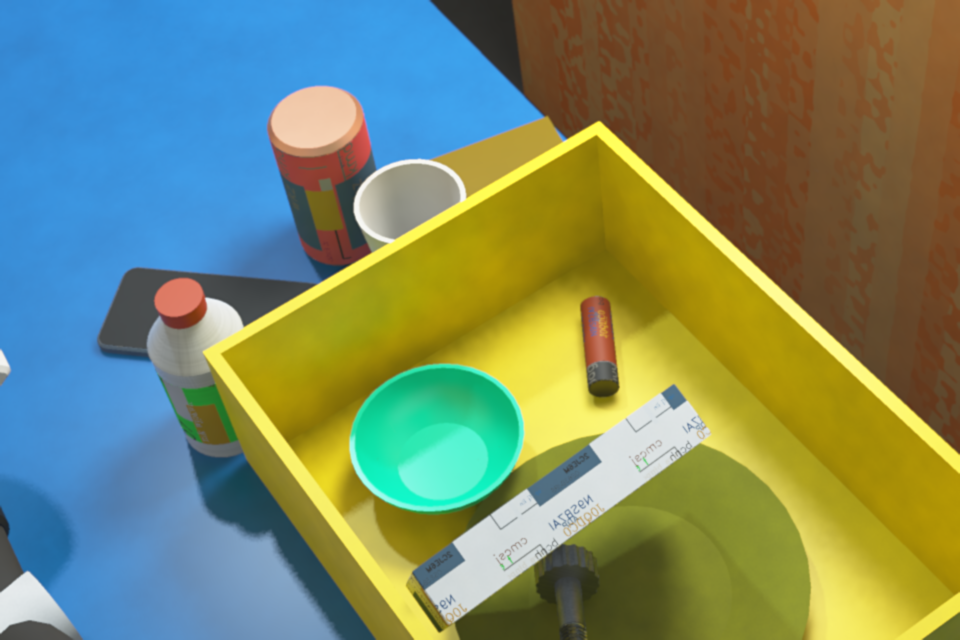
Need the closer of the box seen at 555,508 and the can seen at 323,169 to the camera. -> The box is closer to the camera.
Distance of the bowl seen at 437,438 relative to the can seen at 323,169? -> I get 197 millimeters.
How far is the bowl seen at 437,438 from where the picture was taken? -> 1094 millimeters.
What depth would a depth sensor at the camera report for the battery seen at 599,347? -> 1107 millimeters.
